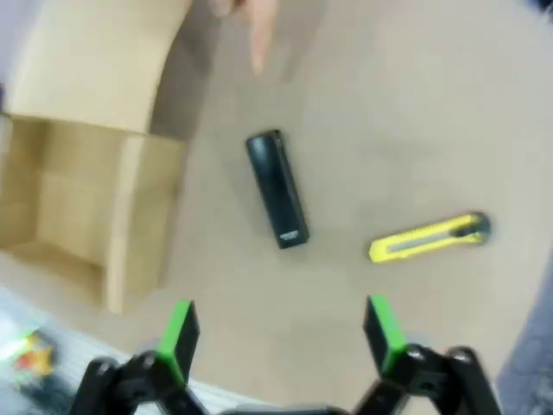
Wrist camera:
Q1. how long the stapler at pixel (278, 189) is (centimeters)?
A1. close to 11.0 centimeters

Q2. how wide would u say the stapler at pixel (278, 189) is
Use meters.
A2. My estimate is 0.032 meters.

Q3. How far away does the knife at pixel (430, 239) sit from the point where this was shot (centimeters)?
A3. I'd estimate 31.0 centimeters.

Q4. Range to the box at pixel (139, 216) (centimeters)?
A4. The depth is 28.1 centimeters.

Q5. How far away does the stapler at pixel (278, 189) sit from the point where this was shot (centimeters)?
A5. 28.3 centimeters from the camera.

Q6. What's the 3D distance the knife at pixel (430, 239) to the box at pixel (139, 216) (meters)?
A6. 0.300 meters or so.

